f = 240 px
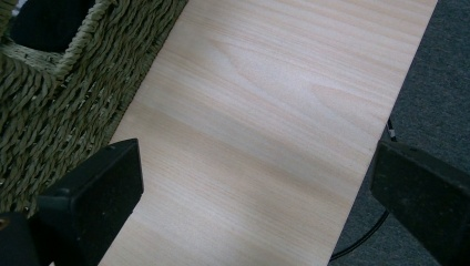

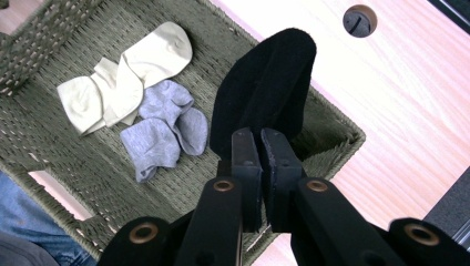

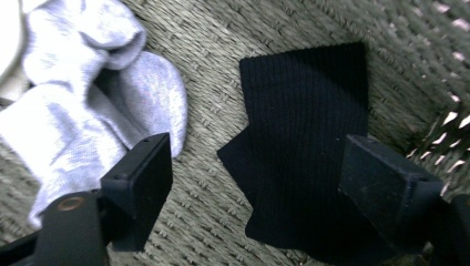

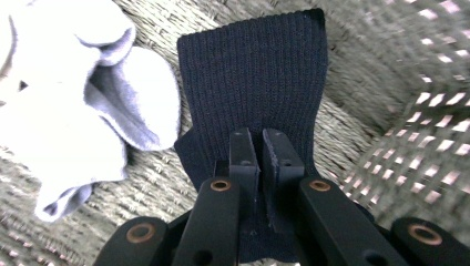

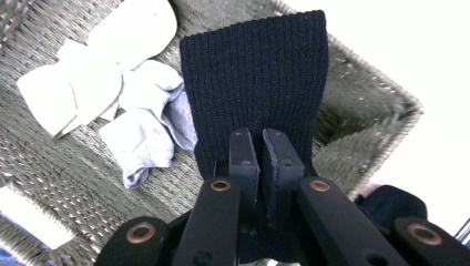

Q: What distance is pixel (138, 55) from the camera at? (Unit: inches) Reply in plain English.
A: Looks like 10.5 inches.
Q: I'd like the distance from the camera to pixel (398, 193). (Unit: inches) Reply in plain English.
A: Its depth is about 10.7 inches.
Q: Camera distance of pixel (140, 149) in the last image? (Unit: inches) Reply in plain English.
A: About 10.3 inches.
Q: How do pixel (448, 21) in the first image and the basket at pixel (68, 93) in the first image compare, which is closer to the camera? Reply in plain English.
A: That's the basket at pixel (68, 93) in the first image.
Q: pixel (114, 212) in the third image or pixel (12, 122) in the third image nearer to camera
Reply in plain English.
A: Pixel (114, 212) in the third image is closest.
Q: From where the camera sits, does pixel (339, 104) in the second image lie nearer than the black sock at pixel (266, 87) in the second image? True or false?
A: false
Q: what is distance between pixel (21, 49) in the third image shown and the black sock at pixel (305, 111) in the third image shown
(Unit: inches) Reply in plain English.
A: Roughly 6.6 inches.
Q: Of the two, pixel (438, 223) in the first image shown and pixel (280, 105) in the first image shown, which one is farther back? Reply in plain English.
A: The farther one is pixel (280, 105) in the first image shown.
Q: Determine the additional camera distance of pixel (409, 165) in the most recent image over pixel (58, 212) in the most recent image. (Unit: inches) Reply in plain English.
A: Depth difference is 1.7 inches.
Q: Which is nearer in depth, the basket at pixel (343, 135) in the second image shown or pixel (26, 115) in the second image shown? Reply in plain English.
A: It's the basket at pixel (343, 135) in the second image shown.
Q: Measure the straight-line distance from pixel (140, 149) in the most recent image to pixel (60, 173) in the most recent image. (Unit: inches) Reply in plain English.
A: It comes to 4.5 inches.
